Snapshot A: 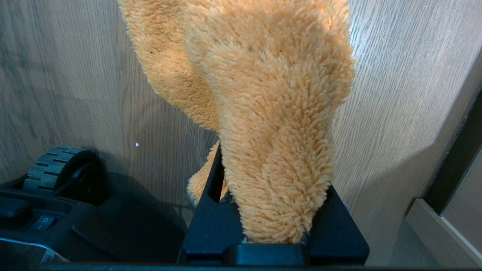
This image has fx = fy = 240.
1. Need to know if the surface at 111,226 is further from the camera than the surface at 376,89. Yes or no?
No
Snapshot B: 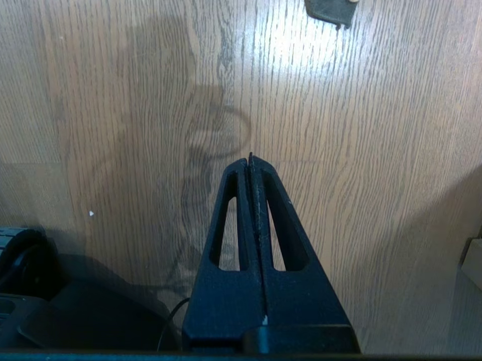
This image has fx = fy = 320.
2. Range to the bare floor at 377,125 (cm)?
45.1
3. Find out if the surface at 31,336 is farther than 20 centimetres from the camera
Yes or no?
Yes
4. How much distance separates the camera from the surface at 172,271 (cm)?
53.0
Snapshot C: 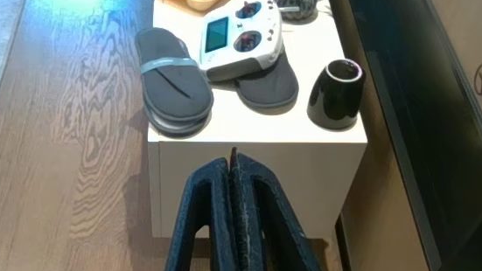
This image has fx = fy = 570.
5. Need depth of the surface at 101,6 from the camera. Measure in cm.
191.3
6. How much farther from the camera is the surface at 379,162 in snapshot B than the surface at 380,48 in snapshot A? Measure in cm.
6.8
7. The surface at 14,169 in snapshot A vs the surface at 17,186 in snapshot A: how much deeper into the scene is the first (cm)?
14.7
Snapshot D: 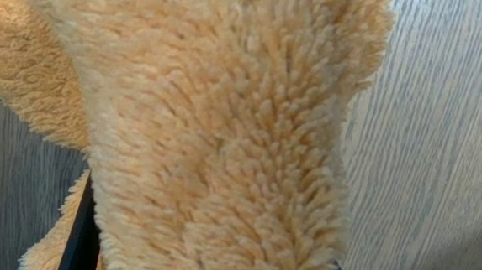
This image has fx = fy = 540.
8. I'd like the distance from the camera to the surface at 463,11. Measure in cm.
46.2
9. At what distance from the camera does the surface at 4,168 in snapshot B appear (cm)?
45.9
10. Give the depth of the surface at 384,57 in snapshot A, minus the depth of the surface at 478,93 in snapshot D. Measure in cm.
-7.8
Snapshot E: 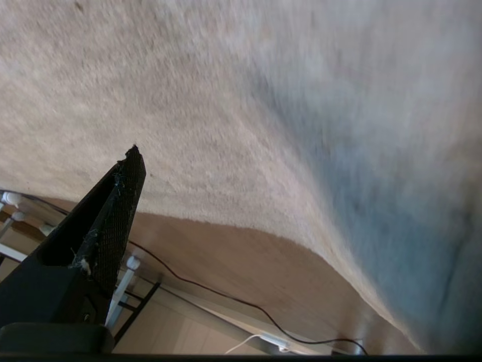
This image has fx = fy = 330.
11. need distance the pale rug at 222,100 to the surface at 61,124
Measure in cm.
23.3
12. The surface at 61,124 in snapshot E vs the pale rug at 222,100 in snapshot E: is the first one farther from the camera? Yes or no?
Yes
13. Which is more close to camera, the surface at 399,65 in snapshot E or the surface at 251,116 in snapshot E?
surface at 399,65 in snapshot E
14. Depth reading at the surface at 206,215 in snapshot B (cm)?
49.1
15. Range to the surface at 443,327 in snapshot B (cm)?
59.5
